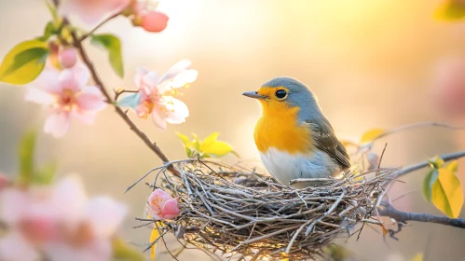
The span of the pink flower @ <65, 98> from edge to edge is 49 mm.
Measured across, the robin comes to 63 mm.
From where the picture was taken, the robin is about 643 mm away.
